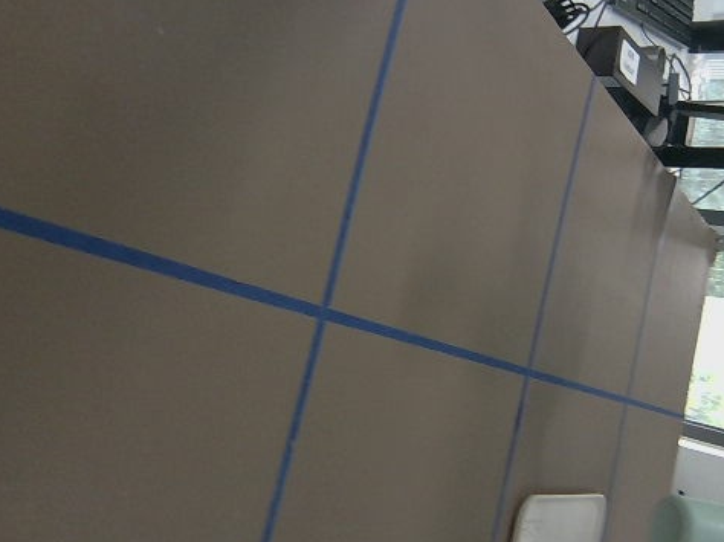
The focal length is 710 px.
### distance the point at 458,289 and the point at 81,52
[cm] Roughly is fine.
44 cm.

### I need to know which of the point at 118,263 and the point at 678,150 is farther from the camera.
The point at 678,150.

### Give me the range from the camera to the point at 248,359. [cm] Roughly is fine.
52 cm.

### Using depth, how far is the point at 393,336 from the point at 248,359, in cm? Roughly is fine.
17 cm.

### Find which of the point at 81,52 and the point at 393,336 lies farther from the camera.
The point at 393,336.

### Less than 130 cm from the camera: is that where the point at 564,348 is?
Yes.

